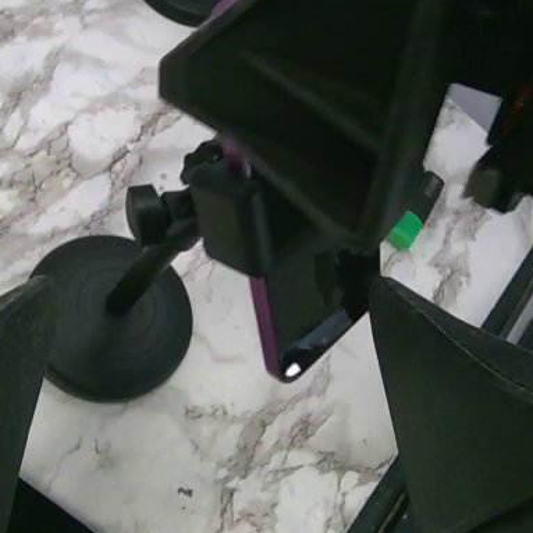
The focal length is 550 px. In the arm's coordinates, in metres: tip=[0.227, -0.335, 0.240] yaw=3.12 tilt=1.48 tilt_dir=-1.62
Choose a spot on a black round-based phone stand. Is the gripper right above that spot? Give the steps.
Black round-based phone stand: pixel (109, 356)
Going straight down, the gripper lands at: (97, 451)
Offset right in the picture ≈ -0.001 m
Offset up in the picture ≈ 0.054 m
Picture right, in the arm's axes = (cos(yaw), sin(yaw)) = (cos(3.12), sin(3.12)) = (-1.000, 0.022)
Picture up, in the arm's axes = (-sin(yaw), cos(yaw)) = (-0.022, -1.000)
Move = offset right * picture right + offset up * picture up = -0.001 * (-1.000, 0.022) + 0.054 * (-0.022, -1.000) = (0.000, -0.054) m
New position = tip + move = (0.227, -0.335) + (0.000, -0.054) = (0.227, -0.389) m
Distance to move = sqrt(0.000^2 + (-0.054)^2) = 0.054 m
Lined up (within 0.02 m)? 0.054 >= 0.02, so no
